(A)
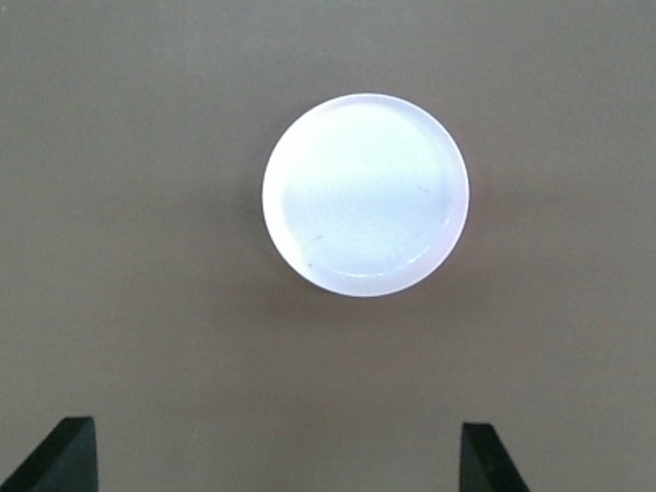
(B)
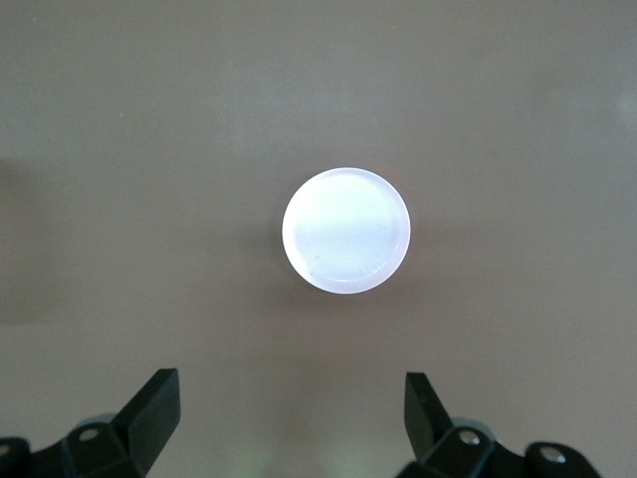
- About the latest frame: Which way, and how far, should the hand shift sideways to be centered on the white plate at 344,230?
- right by 2.0 inches
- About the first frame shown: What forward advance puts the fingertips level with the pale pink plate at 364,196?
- ~16.1 inches
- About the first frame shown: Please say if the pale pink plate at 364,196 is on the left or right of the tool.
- right
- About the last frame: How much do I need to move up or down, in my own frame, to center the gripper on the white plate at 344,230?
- up by 1.1 inches
